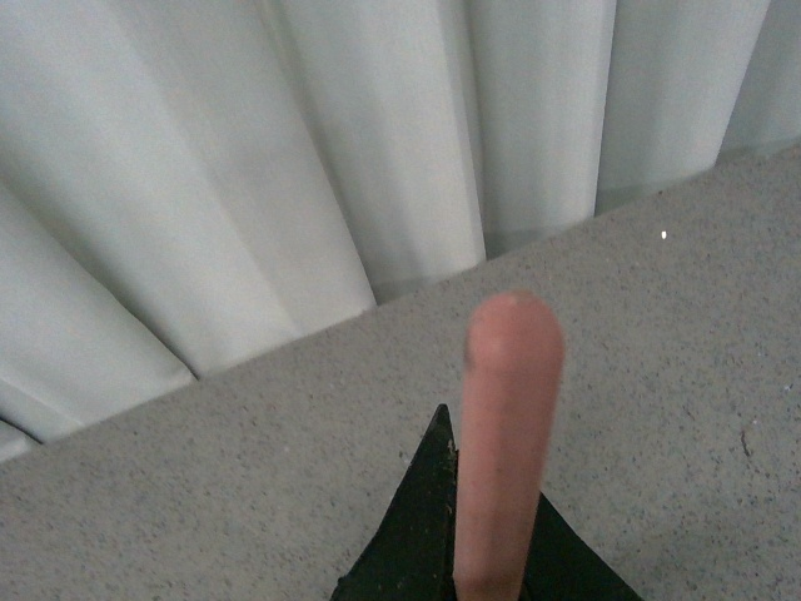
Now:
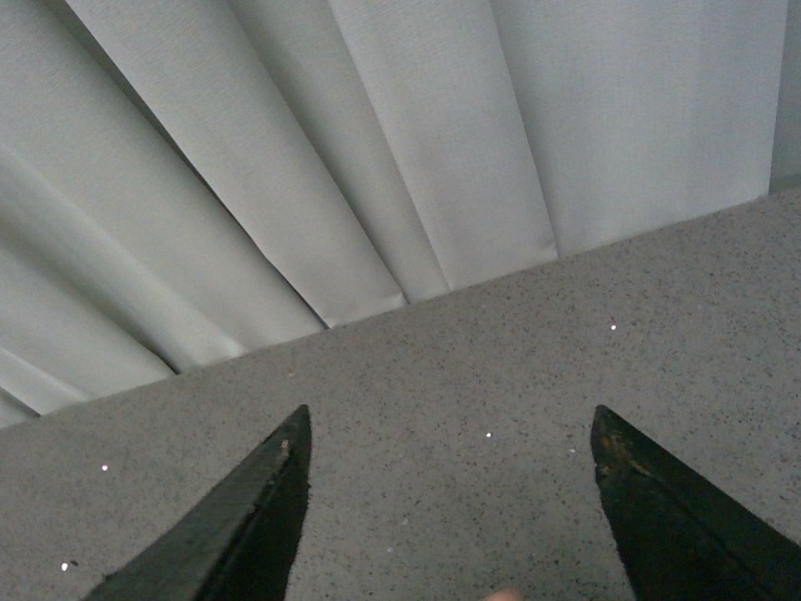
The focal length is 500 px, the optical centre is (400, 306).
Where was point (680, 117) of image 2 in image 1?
[247, 261]
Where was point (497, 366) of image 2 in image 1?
[103, 520]
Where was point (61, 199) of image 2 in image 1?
out of view
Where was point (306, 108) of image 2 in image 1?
out of view
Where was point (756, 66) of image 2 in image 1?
[301, 218]
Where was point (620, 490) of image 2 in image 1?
on the gripper
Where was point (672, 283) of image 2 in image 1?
[276, 409]
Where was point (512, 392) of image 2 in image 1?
[111, 551]
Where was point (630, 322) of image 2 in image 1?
[233, 455]
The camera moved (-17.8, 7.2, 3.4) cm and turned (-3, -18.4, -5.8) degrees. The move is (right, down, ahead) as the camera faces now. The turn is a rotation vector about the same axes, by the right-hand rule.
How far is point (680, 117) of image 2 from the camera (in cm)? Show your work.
Match in image 1: (247, 261)
Lens distortion: small
With the camera's turn undone = (247, 261) rotated by (3, 18.4, 5.8) degrees = (418, 230)
Disparity in x = 418 - 680 = -262 px
Pixels from centre = 418 - 400 = 18 px
Depth = (focal length * move right - pixels from centre * move ahead) / disparity = (500 * (-17.8) - 18 * 3.4) / (-262) = (-8900 - 61.2) / (-262) = -8961.2 / (-262) = 34.2 cm
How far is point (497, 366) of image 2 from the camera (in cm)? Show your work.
Match in image 1: (103, 520)
Lens distortion: small
With the camera's turn undone = (103, 520) rotated by (3, 18.4, 5.8) degrees = (279, 446)
Disparity in x = 279 - 497 = -218 px
Pixels from centre = 279 - 400 = -121 px
Depth = (focal length * move right - pixels from centre * move ahead) / disparity = (500 * (-17.8) - (-121) * 3.4) / (-218) = (-8900 - (-411.4)) / (-218) = -8488.6 / (-218) = 38.9 cm
